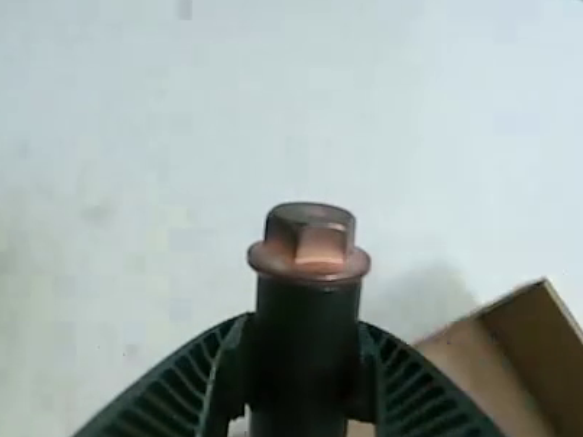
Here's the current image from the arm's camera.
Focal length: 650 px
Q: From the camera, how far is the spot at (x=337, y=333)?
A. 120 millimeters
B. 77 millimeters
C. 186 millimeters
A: A
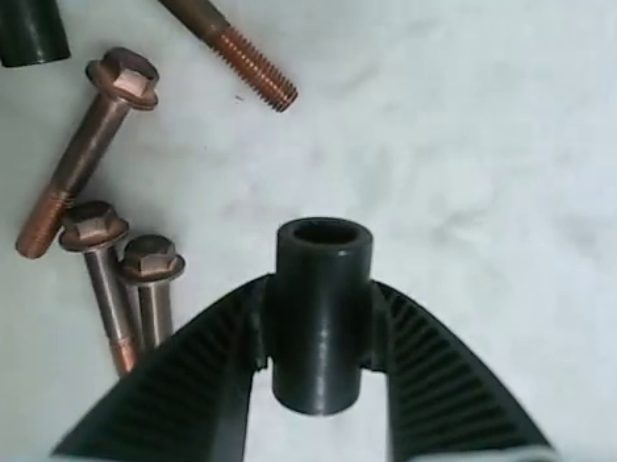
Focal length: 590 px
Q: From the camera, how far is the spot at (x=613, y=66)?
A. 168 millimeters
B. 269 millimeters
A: A
